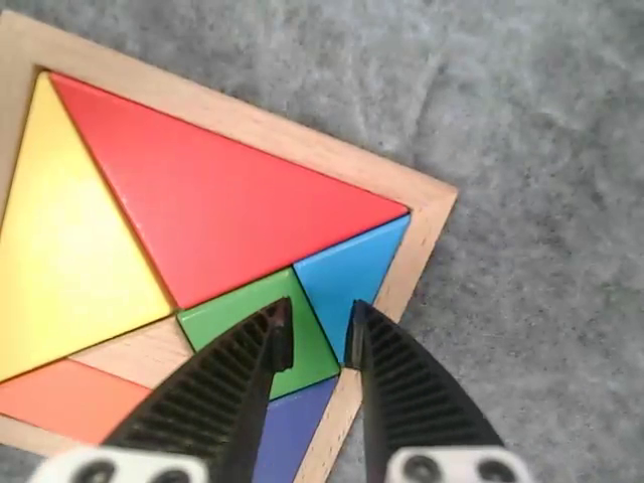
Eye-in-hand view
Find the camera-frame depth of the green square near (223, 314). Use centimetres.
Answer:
13.6 centimetres
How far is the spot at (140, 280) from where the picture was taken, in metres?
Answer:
0.135 metres
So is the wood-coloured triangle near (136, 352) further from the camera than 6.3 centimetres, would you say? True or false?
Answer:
True
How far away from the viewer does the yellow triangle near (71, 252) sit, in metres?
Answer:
0.133 metres
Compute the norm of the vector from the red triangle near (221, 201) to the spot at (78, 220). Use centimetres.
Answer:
4.1 centimetres
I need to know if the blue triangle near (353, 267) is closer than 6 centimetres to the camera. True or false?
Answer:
False
